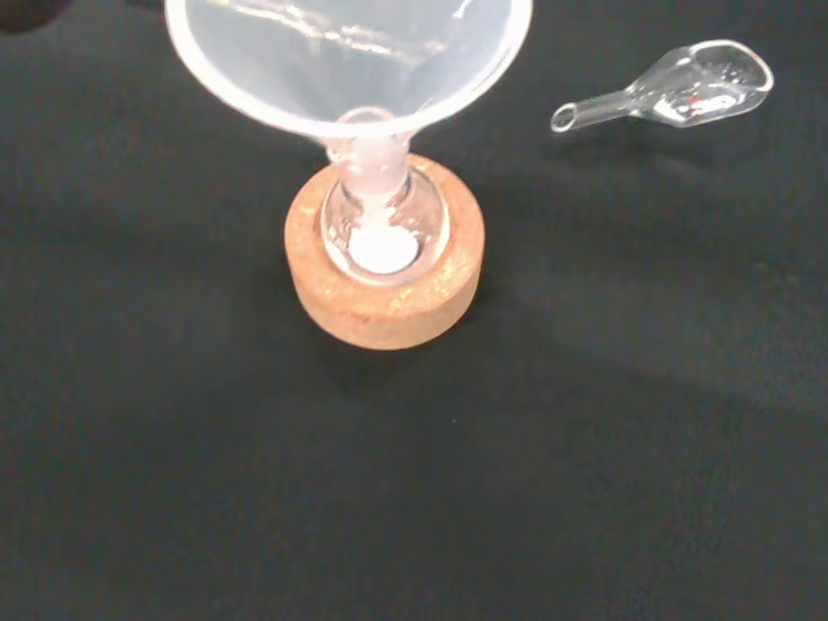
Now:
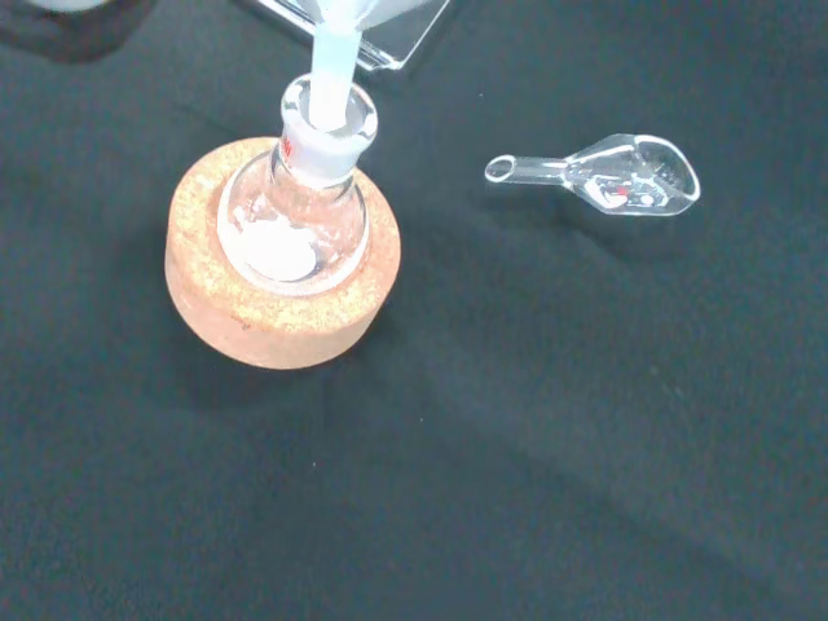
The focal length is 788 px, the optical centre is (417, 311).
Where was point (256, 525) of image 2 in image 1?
[416, 481]
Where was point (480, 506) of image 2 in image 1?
[610, 427]
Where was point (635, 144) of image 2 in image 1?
[692, 54]
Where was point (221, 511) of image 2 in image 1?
[385, 475]
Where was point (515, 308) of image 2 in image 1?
[608, 242]
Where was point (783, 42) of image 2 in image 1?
out of view
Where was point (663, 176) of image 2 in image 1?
[732, 75]
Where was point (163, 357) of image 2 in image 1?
[310, 361]
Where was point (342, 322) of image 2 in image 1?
[444, 297]
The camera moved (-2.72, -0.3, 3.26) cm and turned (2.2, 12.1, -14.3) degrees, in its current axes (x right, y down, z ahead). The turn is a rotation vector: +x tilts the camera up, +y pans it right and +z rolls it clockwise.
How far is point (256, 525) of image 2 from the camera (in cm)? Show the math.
Match in image 1: (416, 481)
Lens distortion: small
With the camera's turn undone = (416, 481) rotated by (-2.2, -12.1, 14.3) degrees = (200, 491)
Parallax in x = 200 − 256 = -56 px
Pixels from centre = 200 − 417 = -217 px
Depth = (focal length × move right − pixels from centre × move ahead) ÷ parallax = (788 × (-2.72) − (-217) × 3.26) ÷ (-56) = (-2143.36 − (-707.42)) ÷ (-56) = -1435.94 ÷ (-56) = 25.6 cm
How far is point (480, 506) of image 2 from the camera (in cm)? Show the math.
Match in image 1: (610, 427)
Lens distortion: small
With the camera's turn undone = (610, 427) rotated by (-2.2, -12.1, 14.3) degrees = (405, 478)
Parallax in x = 405 − 480 = -75 px
Pixels from centre = 405 − 417 = -12 px
Depth = (focal length × move right − pixels from centre × move ahead) ÷ parallax = (788 × (-2.72) − (-12) × 3.26) ÷ (-75) = (-2143.36 − (-39.12)) ÷ (-75) = -2104.24 ÷ (-75) = 28.1 cm
